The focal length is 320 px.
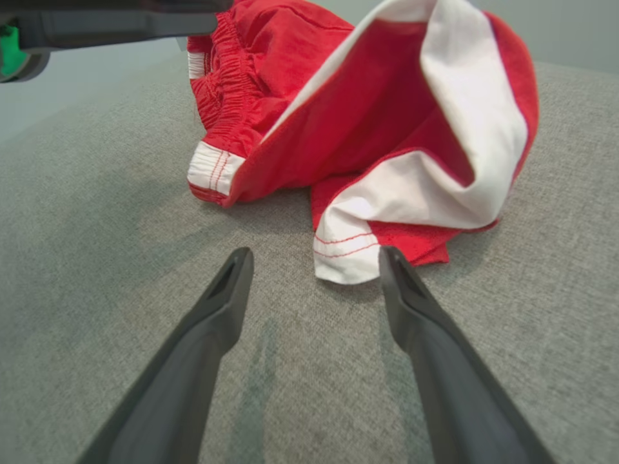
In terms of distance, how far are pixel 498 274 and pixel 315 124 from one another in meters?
0.11

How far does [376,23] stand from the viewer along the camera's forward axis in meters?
0.11

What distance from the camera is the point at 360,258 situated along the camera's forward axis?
131 mm

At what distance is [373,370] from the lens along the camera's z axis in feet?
0.42

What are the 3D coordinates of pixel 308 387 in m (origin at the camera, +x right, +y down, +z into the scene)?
(0.000, 0.062, 0.127)

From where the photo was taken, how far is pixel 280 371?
0.13 meters

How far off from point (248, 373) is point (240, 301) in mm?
56

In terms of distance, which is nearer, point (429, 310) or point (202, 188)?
point (429, 310)

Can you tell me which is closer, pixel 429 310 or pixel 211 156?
pixel 429 310

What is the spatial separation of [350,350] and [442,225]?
0.06 metres

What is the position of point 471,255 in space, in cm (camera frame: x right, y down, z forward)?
(7.9, 1.1, 15.7)

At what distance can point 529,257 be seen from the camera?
0.15 meters

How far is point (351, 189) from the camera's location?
13.6 cm

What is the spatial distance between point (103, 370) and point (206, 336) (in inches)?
4.41

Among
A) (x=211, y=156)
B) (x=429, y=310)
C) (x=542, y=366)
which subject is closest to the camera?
(x=429, y=310)

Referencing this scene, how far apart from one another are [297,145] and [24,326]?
186mm

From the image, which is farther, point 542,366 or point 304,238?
point 304,238

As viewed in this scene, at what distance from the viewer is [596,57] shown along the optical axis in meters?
0.43

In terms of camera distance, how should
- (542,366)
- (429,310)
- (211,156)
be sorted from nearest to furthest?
(429,310) → (542,366) → (211,156)

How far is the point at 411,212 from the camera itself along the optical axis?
0.13m

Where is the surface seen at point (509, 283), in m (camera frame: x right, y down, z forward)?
(0.090, 0.023, 0.143)

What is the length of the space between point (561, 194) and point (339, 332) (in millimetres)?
141

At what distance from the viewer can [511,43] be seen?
11.4 cm
